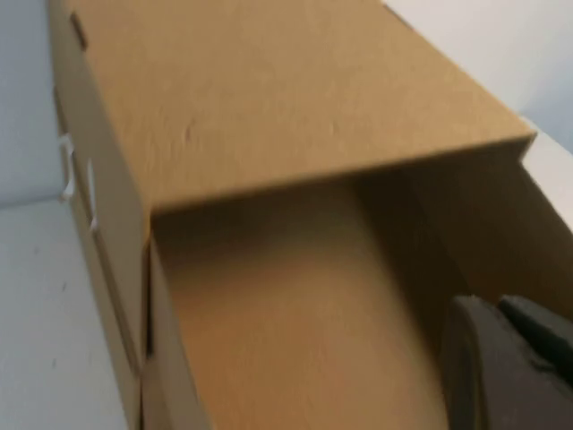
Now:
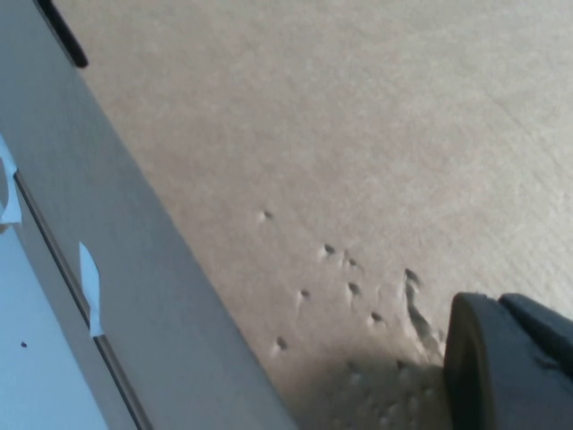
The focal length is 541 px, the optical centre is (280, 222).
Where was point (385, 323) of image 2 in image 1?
[182, 138]
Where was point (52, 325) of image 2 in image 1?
[87, 277]
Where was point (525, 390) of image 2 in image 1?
on the gripper
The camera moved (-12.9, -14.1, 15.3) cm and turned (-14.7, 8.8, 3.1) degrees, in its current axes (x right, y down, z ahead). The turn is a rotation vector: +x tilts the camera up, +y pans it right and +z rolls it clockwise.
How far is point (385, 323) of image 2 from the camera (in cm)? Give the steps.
In image 1: (182, 138)
Lens distortion: small
Corrected for the turn = (182, 138) rotated by (14.7, -8.8, -3.1) degrees = (72, -12)
Parallax in y = -12 − 323 = -335 px
Pixels from centre = -12 − 222 = -234 px
Depth = (focal length × move down − pixels from centre × move ahead) / parallax = (541 × (-14.1) − (-234) × 15.3) / (-335) = (-7628.1 − (-3580.2)) / (-335) = -4047.9 / (-335) = 12.1 cm
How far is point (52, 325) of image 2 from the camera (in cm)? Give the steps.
In image 1: (87, 277)
Lens distortion: small
Corrected for the turn = (87, 277) rotated by (14.7, -8.8, -3.1) degrees = (-15, 150)
Parallax in y = 150 − 325 = -175 px
Pixels from centre = 150 − 222 = -72 px
Depth = (focal length × move down − pixels from centre × move ahead) / parallax = (541 × (-14.1) − (-72) × 15.3) / (-175) = (-7628.1 − (-1101.6)) / (-175) = -6526.5 / (-175) = 37.3 cm
